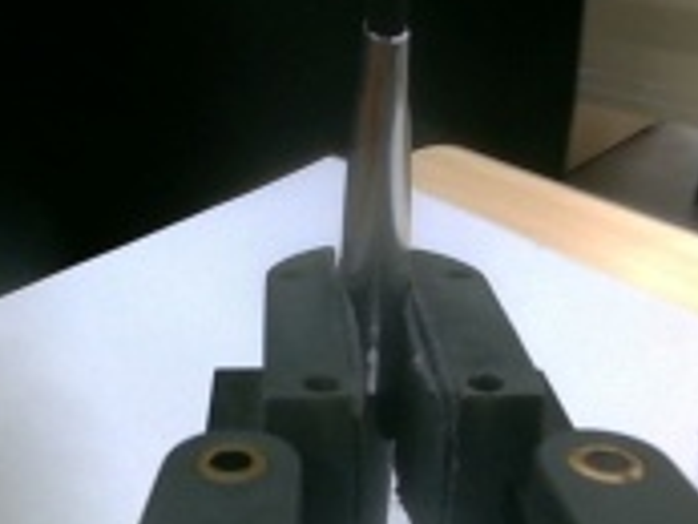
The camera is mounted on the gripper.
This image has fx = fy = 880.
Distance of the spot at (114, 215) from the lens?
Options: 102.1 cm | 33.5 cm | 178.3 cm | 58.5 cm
102.1 cm
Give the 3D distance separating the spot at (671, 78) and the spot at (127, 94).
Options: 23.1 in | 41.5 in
41.5 in
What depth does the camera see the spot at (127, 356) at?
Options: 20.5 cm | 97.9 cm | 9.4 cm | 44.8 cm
44.8 cm
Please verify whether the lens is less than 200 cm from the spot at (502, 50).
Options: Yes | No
Yes
